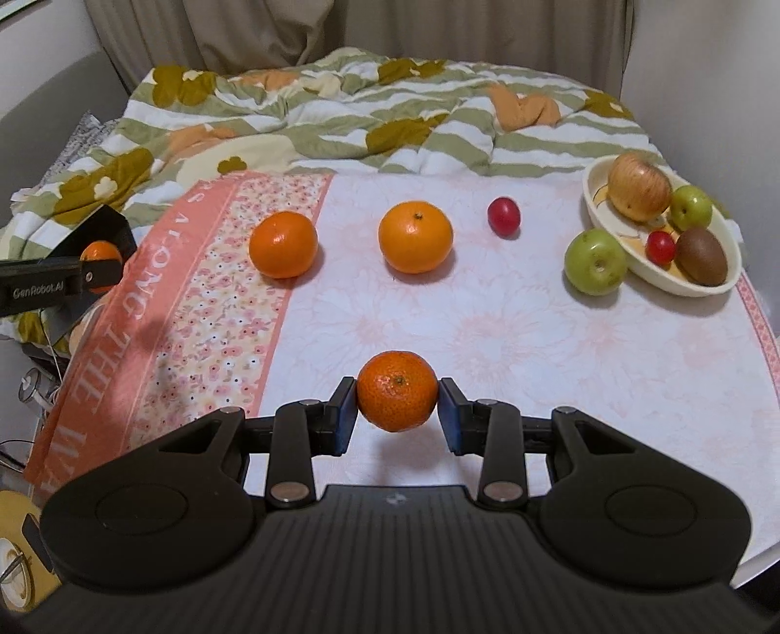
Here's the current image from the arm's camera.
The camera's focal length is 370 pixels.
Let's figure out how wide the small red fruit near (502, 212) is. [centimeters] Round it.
3

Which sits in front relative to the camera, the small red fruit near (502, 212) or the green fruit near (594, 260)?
green fruit

